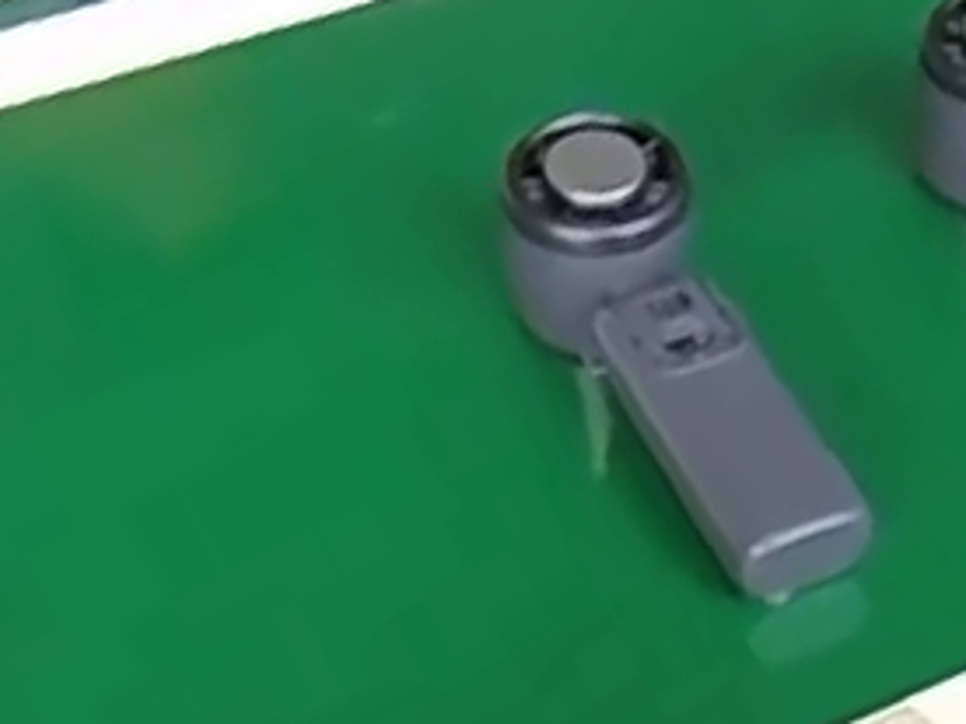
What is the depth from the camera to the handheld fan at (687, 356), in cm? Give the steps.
Opposite edges: (540, 128), (790, 597)
Physical size across the view: about 15.3 cm
Size in the image = sqrt((790 - 540)^2 + (597 - 128)^2) = 531 px
Focal length: about 2020 px
Distance from the camera = focal length * physical size / size in the image = 2020 * 15.3 / 531 = 58.2 cm
